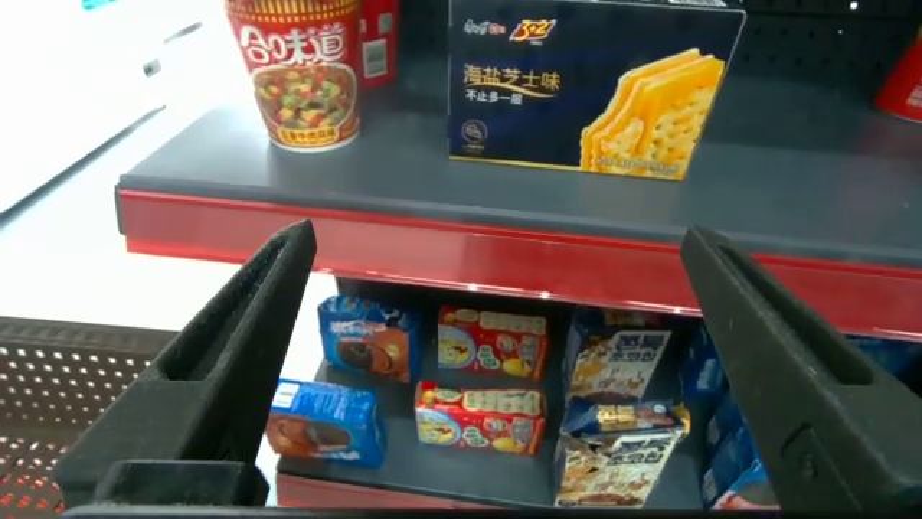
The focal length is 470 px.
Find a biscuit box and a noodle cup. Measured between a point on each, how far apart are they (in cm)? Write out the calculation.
Biscuit box: pixel (584, 77), depth ~ 26.6 cm
Noodle cup: pixel (296, 35), depth ~ 26.6 cm
Gap across the image ~ 16.5 cm
Depth gap = 26.6 - 26.6 = 0.0 cm
Distance = sqrt(gap across the image**2 + depth gap**2) = sqrt(16.5**2 + 0.0**2) = 16.5 cm
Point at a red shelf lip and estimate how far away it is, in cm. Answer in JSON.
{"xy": [600, 271], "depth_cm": 25.9}
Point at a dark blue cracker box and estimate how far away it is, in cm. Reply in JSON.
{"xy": [324, 424], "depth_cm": 50.5}
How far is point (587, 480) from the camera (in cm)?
47.8
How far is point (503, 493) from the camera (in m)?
0.532
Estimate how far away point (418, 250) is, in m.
0.271
